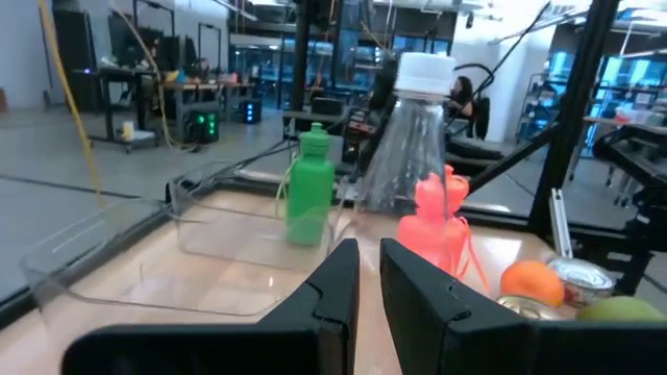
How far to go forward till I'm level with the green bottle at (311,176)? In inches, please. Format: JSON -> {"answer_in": 15.9}
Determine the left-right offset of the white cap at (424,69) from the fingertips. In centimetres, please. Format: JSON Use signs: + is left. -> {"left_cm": -3.8}
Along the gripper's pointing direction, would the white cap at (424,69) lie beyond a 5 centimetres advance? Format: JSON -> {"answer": true}
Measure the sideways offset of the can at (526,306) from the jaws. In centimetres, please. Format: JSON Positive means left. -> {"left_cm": -21.3}
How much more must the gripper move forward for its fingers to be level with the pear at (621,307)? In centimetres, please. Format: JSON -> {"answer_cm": 20.5}
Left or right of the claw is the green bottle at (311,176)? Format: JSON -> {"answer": "left"}
